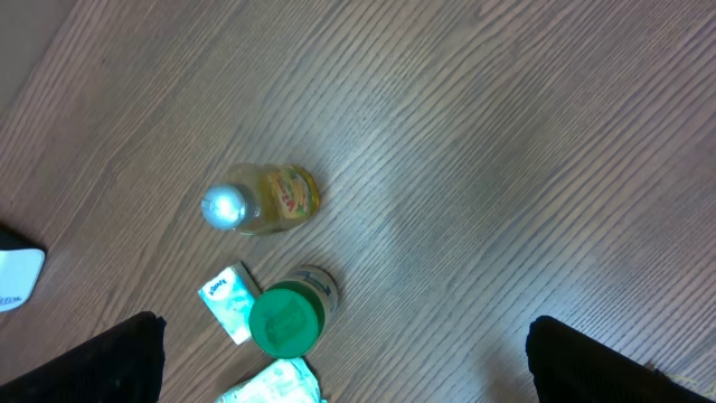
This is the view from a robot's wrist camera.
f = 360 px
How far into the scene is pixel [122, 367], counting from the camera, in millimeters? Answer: 78 mm
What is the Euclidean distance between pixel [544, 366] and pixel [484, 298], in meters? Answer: 0.308 m
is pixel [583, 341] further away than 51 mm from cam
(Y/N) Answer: Y
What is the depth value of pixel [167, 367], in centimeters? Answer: 44.3 cm
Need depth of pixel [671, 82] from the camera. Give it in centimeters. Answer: 33.4 cm
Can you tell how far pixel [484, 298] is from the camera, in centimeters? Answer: 37.5 cm
